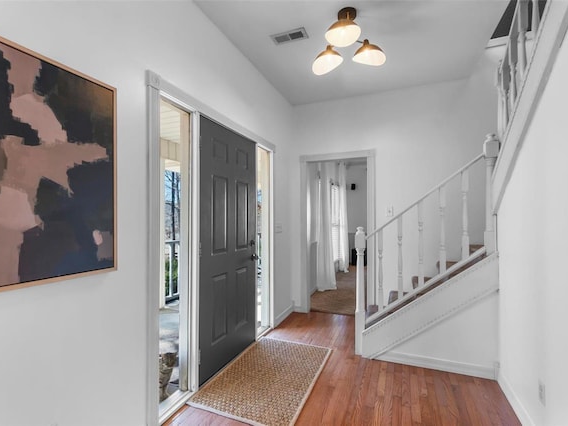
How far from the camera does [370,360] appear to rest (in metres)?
2.55

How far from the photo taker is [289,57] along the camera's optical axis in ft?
9.13

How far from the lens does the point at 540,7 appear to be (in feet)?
8.47

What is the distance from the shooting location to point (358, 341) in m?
2.66

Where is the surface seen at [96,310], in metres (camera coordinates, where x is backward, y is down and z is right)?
(-1.41, 0.46, -0.88)

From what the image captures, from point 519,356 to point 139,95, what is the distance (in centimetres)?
274

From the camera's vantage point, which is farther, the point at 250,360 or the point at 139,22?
the point at 250,360

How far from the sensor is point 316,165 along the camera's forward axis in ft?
15.6

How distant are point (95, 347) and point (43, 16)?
1440 millimetres

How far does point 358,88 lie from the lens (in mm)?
3414

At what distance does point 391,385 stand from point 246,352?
125cm

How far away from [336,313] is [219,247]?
2.12 metres

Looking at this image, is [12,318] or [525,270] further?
[525,270]

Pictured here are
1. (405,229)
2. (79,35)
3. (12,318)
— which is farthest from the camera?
(405,229)

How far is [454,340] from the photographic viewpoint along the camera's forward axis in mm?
2318

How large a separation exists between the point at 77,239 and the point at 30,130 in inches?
18.2

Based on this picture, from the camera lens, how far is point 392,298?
2.94m

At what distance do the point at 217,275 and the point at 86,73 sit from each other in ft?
5.12

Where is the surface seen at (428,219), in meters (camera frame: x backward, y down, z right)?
(-3.30, 0.07, 1.63)

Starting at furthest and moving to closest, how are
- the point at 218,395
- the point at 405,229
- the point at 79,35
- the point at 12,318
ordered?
the point at 405,229
the point at 218,395
the point at 79,35
the point at 12,318

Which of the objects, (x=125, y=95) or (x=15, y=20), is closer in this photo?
(x=15, y=20)

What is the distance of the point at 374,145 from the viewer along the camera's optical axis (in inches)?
140

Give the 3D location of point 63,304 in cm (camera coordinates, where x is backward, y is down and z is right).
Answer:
(-128, 39, -94)
